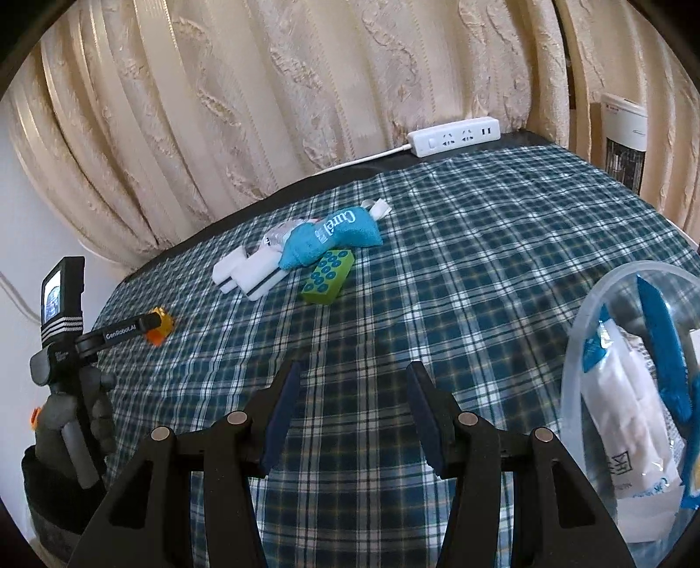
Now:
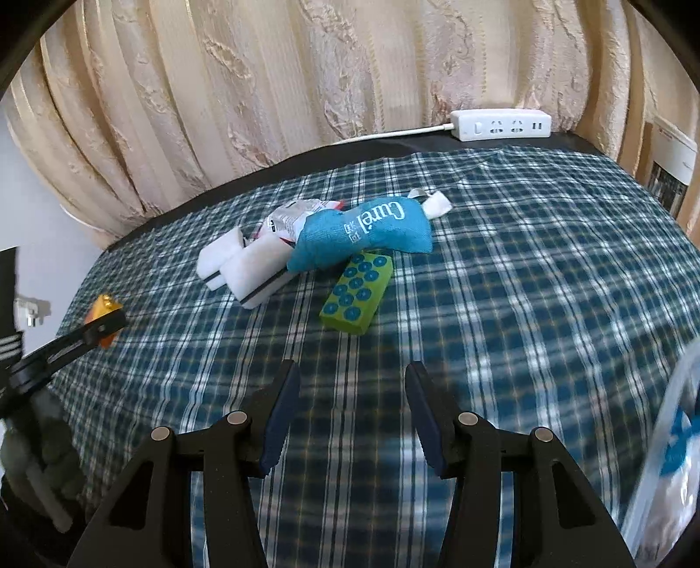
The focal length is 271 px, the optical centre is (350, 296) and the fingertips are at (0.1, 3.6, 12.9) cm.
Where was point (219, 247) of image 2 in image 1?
[228, 261]
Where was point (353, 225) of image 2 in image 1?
[321, 231]
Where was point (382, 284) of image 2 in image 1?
[344, 268]
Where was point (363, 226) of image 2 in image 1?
[327, 230]
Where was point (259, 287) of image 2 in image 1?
[260, 283]
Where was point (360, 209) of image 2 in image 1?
[325, 219]
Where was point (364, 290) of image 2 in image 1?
[331, 273]
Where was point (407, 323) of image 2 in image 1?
[362, 291]
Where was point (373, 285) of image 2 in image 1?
[338, 269]
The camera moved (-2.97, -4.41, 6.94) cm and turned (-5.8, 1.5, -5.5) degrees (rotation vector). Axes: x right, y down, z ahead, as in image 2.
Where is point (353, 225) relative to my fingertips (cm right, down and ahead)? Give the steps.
In image 1: (321, 231)
Lens distortion: small
With the camera's turn undone = (321, 231) rotated by (5.8, -1.5, 5.5) degrees = (321, 198)
Shift in x = 321 − 353 = -32 px
Pixels from centre = 321 − 350 = -29 px
Depth = (focal length × move right − pixels from centre × move ahead) ÷ shift = (271 × (-2.97) − (-29) × 6.94) ÷ (-32) = (-804.87 − (-201.26)) ÷ (-32) = -603.61 ÷ (-32) = 18.9 cm
Right of the camera = (x − centre x) × depth ÷ focal length = (353 − 350) × 18.9 ÷ 271 = 0.2 cm
Down from the camera = (y − centre y) × depth ÷ focal length = (225 − 296) × 18.9 ÷ 271 = -5.0 cm
Offset = (right, down, depth) − fingertips = (0.2, -5.0, 18.9) − (0.1, 3.6, 12.9) = (0.1, -8.6, 6.0) cm
Between the fingers? no
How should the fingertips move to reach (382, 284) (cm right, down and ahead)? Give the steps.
In image 1: (344, 268)
Lens distortion: small
With the camera's turn undone = (344, 268) rotated by (5.8, -1.5, 5.5) degrees = (341, 239)
Shift in y = 239 − 284 = -45 px
Pixels from centre = 239 − 296 = -57 px
Depth = (focal length × move down − pixels from centre × move ahead) ÷ shift = (271 × (-4.41) − (-57) × 6.94) ÷ (-45) = (-1195.11 − (-395.58)) ÷ (-45) = -799.53 ÷ (-45) = 17.8 cm
Right of the camera = (x − centre x) × depth ÷ focal length = (382 − 350) × 17.8 ÷ 271 = 2.1 cm
Down from the camera = (y − centre y) × depth ÷ focal length = (284 − 296) × 17.8 ÷ 271 = -0.8 cm
Offset = (right, down, depth) − fingertips = (2.1, -0.8, 17.8) − (0.1, 3.6, 12.9) = (2.0, -4.4, 4.9) cm
Between the fingers? no
